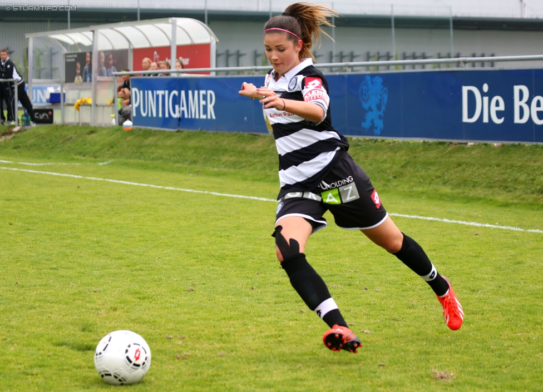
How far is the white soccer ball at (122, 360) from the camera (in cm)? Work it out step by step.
Endpoints: (93, 357), (151, 357)
Physical size ≈ 29.0 cm
Size in pixels = 151 - 93 = 58 px
Focal length ≈ 700 px
Distance = focal length * physical size / size in pixels = 700 * 29.0 / 58 = 350.0 cm
